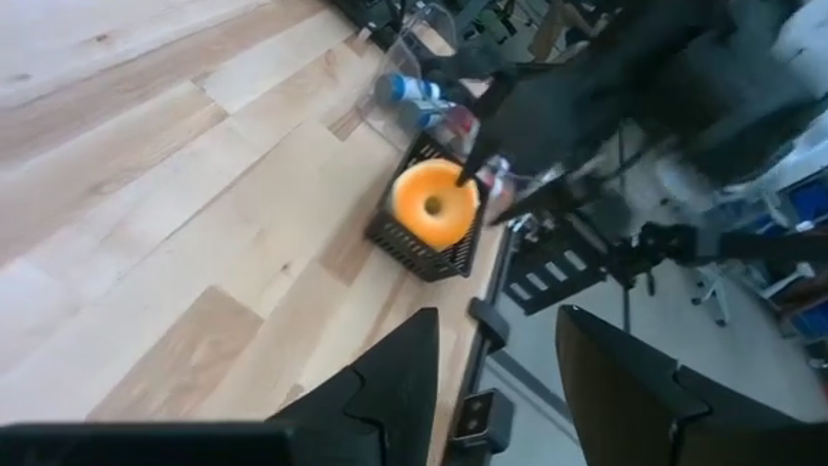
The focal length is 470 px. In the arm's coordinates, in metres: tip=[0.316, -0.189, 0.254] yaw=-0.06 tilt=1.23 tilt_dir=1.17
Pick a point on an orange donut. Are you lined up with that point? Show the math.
Orange donut: at (434, 208)
Going straight down, the gripper lands: below the image
Offset right in the image ≈ 0.118 m
Offset up in the image ≈ 0.266 m
Image right, in the arm's axes = (cos(yaw), sin(yaw)) = (cos(-0.06), sin(-0.06)) = (0.998, -0.060)
Image up, in the arm's axes = (-sin(yaw), cos(yaw)) = (0.060, 0.998)
Move = offset right × image right + offset up × image up = 0.118 × (0.998, -0.060) + 0.266 × (0.060, 0.998) = (0.134, 0.258) m
Goal = tip + move = (0.316, -0.189) + (0.134, 0.258) = (0.450, 0.069) m
Distance to move = √(0.134² + 0.258²) = 0.291 m
Lined up (within 0.02 m)? 0.291 ≥ 0.02, so no
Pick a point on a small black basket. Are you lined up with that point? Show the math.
Small black basket: at (417, 253)
Going straight down, the gripper lands: below the image
Offset right in the image ≈ 0.128 m
Offset up in the image ≈ 0.237 m
Image right, in the arm's axes = (cos(yaw), sin(yaw)) = (cos(-0.06), sin(-0.06)) = (0.998, -0.060)
Image up, in the arm's axes = (-sin(yaw), cos(yaw)) = (0.060, 0.998)
Move = offset right × image right + offset up × image up = 0.128 × (0.998, -0.060) + 0.237 × (0.060, 0.998) = (0.142, 0.229) m
Goal = tip + move = (0.316, -0.189) + (0.142, 0.229) = (0.458, 0.040) m
Distance to move = √(0.142² + 0.229²) = 0.269 m
Lined up (within 0.02 m)? 0.269 ≥ 0.02, so no
